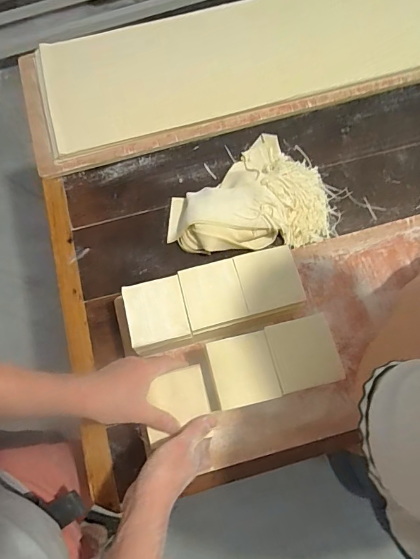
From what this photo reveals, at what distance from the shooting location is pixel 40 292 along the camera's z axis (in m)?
1.586

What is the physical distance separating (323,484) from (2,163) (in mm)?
1773

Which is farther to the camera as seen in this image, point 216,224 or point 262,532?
point 262,532

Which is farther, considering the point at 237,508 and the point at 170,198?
the point at 237,508

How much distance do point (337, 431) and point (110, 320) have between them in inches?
15.79

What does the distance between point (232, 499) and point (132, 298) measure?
1.049 m

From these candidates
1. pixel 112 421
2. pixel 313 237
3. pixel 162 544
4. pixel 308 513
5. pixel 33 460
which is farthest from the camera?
pixel 308 513

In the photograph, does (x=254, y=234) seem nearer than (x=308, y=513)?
Yes

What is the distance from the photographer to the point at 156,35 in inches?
32.33

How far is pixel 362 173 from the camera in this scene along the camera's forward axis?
758mm

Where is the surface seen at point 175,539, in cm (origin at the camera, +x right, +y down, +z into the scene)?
(-11.3, 85.7, 131.4)

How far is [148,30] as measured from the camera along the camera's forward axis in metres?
0.821

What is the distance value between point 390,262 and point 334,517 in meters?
0.935

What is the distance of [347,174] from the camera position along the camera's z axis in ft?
2.491

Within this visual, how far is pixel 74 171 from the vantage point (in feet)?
2.482

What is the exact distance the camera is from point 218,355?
562 millimetres

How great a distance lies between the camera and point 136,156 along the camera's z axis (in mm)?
766

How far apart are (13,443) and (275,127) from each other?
71.7cm

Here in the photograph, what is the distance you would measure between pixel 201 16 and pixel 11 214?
46.80 inches

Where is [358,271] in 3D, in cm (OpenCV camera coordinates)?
(25.0, -1.3, 67.6)

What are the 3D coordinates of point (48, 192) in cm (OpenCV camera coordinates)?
(-30.6, -16.6, 75.5)

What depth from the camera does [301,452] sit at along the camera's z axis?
595 mm

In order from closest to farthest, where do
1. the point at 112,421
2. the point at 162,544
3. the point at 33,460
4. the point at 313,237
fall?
the point at 162,544 → the point at 112,421 → the point at 33,460 → the point at 313,237
